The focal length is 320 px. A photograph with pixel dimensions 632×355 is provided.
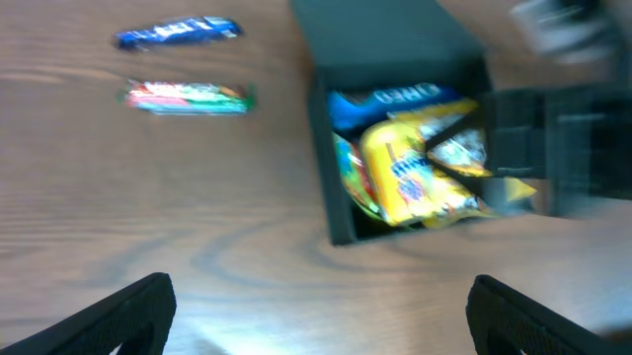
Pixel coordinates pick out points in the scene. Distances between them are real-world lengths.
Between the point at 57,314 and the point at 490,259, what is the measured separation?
469 mm

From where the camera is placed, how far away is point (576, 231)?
0.419 metres

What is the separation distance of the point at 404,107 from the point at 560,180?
230mm

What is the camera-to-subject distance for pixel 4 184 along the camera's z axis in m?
0.321

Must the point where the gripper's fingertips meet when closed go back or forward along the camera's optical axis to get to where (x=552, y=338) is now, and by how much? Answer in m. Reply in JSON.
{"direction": "back", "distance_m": 0.034}

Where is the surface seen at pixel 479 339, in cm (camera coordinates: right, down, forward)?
(4.5, 4.5, 8.8)

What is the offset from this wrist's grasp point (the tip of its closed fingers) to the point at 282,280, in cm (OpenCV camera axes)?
(-3.8, 7.6, 25.0)

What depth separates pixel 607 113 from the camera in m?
0.154

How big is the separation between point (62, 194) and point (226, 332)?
221mm

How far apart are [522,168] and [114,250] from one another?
0.361 meters

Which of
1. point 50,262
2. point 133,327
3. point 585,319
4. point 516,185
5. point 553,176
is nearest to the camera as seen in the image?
point 133,327

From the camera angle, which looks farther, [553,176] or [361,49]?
[361,49]

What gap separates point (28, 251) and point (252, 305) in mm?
225

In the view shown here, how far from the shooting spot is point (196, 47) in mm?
386

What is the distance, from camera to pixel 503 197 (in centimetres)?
18.2

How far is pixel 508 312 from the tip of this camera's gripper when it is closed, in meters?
0.050

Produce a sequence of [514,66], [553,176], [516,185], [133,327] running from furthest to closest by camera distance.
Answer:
[514,66] → [516,185] → [553,176] → [133,327]

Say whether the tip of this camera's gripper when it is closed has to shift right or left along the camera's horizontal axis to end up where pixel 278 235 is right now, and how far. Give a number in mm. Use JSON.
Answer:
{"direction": "left", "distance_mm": 43}

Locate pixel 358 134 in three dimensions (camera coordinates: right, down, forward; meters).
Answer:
(0.046, -0.051, 0.371)

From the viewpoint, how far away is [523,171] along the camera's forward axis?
0.164 m

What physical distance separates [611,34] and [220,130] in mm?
335

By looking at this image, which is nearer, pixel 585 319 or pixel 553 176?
pixel 553 176

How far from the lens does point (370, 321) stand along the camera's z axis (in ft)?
1.151

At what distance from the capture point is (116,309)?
0.071 metres

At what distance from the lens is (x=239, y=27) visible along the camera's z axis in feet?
1.320

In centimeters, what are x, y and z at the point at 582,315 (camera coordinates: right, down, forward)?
(32.7, 17.0, 39.5)

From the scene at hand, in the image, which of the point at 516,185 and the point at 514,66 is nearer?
the point at 516,185
